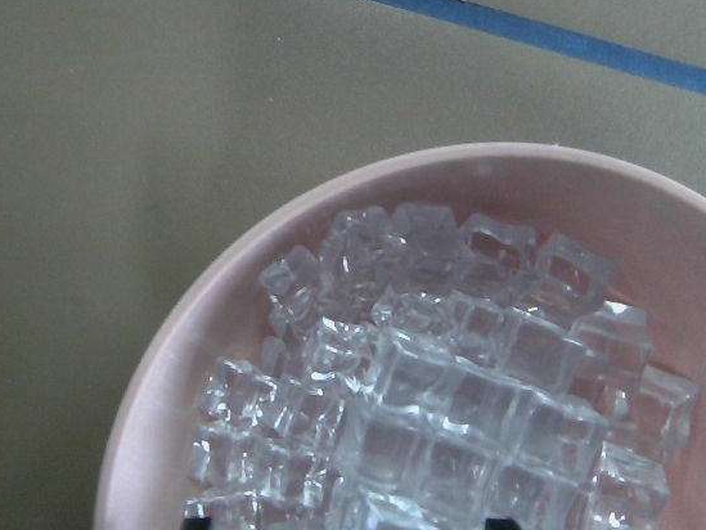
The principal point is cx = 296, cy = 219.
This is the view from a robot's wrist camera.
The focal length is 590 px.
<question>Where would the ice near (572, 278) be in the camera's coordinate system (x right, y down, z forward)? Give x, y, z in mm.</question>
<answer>(94, 20, 202)</answer>
